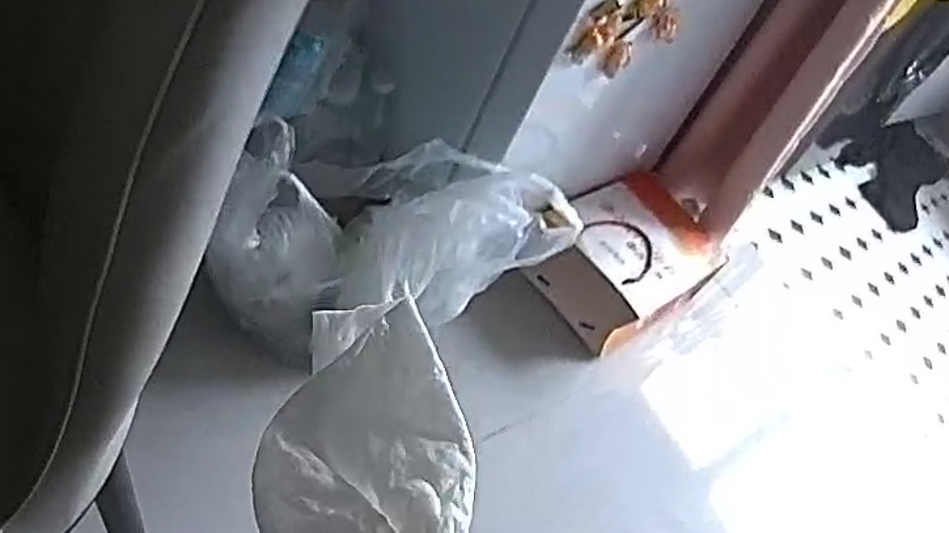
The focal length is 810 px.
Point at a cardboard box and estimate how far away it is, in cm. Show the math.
Pixel: (640, 256)
Edge pixels: (573, 202), (668, 314)
Span in pixels = sqrt((668 - 573)**2 + (314 - 202)**2) = 147 px
True span ~ 20.4 cm
Depth = focal length * true span / span in pixels = 810 * 20.4 / 147 = 112.4 cm
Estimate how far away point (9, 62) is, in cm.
39.5
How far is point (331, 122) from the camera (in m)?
0.898
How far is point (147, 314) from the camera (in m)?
0.261
